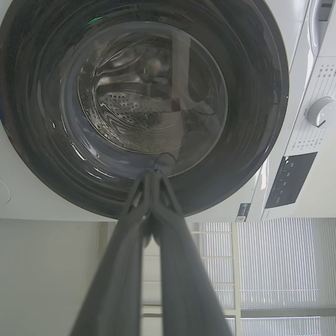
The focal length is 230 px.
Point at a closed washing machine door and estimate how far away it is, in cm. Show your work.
Location: (28, 108)
Opposite edges: (0, 109), (285, 109)
Span in pixels = 285 - 0 = 285 px
Actual span ≈ 48.4 cm
Distance = focal length × actual span / span in pixels = 230 × 48.4 / 285 = 39.1 cm
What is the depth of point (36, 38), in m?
0.33
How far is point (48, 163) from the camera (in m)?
0.45
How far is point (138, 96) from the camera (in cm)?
45.8
